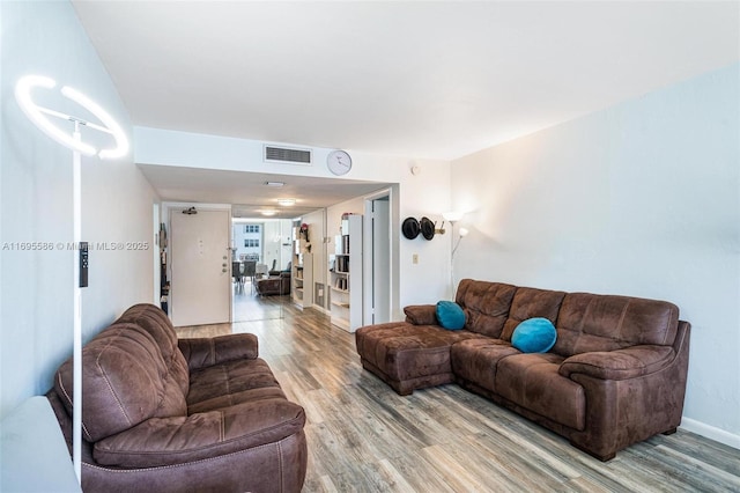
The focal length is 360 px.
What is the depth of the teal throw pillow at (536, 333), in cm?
298.2
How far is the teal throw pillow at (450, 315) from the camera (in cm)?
382.3
